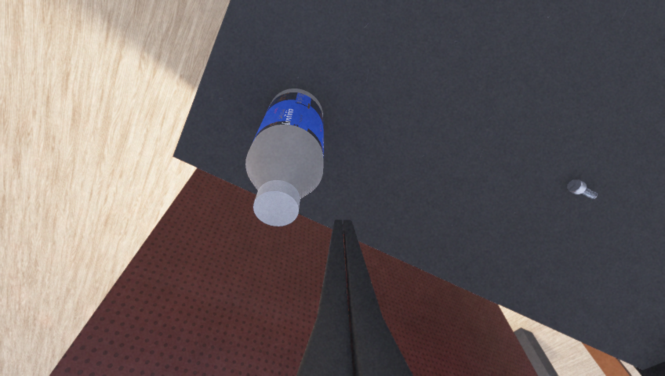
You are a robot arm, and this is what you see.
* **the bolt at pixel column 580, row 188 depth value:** 38 centimetres
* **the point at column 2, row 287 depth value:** 166 centimetres
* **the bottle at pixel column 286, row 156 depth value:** 21 centimetres
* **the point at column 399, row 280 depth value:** 90 centimetres
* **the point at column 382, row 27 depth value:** 29 centimetres
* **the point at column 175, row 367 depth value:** 43 centimetres
